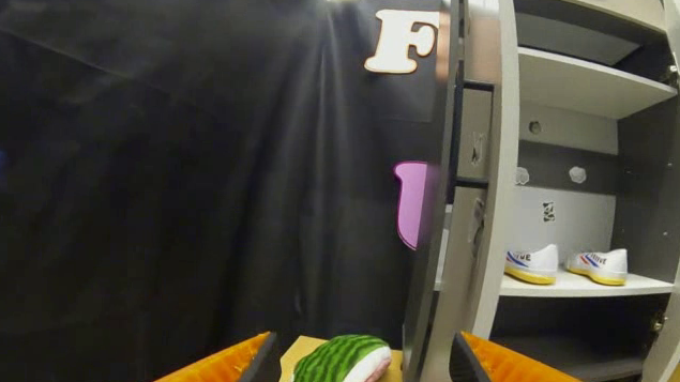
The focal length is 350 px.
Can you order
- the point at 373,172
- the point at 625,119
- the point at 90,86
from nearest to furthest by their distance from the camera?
the point at 90,86, the point at 625,119, the point at 373,172

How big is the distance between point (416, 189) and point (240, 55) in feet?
2.04

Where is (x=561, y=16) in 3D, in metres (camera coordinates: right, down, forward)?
(0.451, -0.412, 0.508)

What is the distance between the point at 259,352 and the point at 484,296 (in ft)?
0.56

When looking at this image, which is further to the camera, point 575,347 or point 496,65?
point 575,347

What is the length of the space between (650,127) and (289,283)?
1.08m

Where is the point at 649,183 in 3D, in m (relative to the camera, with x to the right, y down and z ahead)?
(0.657, -0.015, 0.506)

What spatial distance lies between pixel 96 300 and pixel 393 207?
0.84 metres

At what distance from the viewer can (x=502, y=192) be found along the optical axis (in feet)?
0.74

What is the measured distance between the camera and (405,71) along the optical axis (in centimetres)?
102.0

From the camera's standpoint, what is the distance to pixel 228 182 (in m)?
0.71

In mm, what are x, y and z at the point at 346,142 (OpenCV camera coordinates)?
(19, -173, 1072)

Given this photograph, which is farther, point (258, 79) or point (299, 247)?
point (299, 247)

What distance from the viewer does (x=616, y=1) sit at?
416 millimetres

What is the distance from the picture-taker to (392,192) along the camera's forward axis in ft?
3.37

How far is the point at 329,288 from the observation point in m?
1.05

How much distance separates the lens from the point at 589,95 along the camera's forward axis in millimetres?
569

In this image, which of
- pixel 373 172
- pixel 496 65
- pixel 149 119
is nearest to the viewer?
pixel 496 65

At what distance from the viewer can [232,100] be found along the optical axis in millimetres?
669

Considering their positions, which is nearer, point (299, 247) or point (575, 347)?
point (575, 347)

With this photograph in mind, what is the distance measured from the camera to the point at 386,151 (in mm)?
1034

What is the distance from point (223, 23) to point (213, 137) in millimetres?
255

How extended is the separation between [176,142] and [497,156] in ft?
1.56
